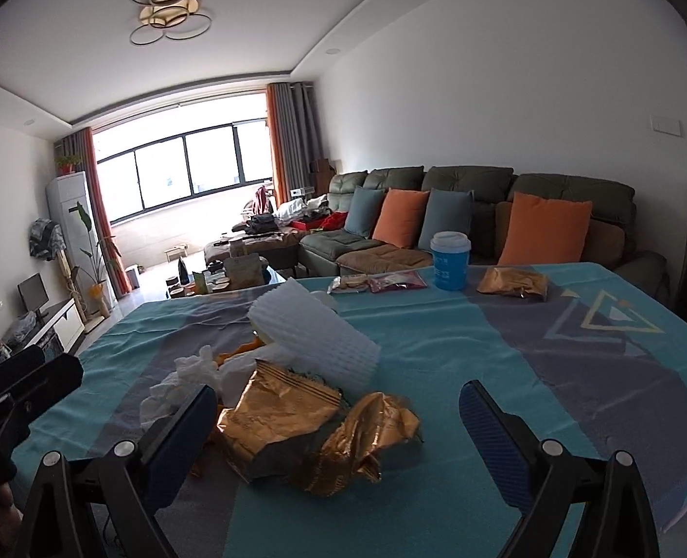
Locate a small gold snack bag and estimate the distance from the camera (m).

(512, 284), 0.38 m

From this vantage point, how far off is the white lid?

0.40 m

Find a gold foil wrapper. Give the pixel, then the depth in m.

(285, 419), 0.17 m

